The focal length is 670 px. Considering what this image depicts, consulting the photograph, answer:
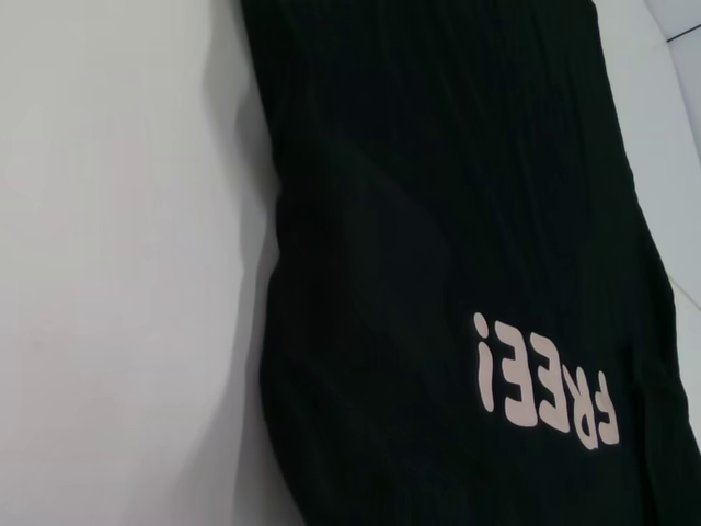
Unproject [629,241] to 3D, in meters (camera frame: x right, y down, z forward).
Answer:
(0.248, -0.022, 0.584)

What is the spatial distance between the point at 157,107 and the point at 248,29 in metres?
0.07

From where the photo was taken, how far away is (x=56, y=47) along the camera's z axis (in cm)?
19.6

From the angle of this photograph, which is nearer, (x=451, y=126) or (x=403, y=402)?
(x=403, y=402)

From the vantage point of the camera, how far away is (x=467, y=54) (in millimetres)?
431

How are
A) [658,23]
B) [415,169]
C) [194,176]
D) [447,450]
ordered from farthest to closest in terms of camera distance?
[658,23], [415,169], [447,450], [194,176]

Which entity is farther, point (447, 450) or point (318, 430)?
point (447, 450)

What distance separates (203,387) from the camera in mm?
199

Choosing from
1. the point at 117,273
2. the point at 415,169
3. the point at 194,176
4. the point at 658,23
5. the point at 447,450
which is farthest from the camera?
the point at 658,23

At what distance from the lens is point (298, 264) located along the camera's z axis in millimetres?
231

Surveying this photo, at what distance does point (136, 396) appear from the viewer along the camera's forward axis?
0.18m

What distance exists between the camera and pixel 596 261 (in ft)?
1.67

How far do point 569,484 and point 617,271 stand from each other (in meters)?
0.23

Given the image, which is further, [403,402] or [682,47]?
[682,47]

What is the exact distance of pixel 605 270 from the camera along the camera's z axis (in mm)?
517

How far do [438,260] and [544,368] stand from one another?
0.13 metres

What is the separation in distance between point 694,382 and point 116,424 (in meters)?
0.61

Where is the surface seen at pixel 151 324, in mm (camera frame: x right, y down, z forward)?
(-55, 16, 192)

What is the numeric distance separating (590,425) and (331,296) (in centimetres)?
25.5

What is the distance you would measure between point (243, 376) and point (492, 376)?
0.16 metres

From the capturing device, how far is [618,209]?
1.939 ft

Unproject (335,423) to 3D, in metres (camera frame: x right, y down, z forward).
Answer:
(-0.002, 0.052, 0.221)

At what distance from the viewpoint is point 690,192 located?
2.988 feet
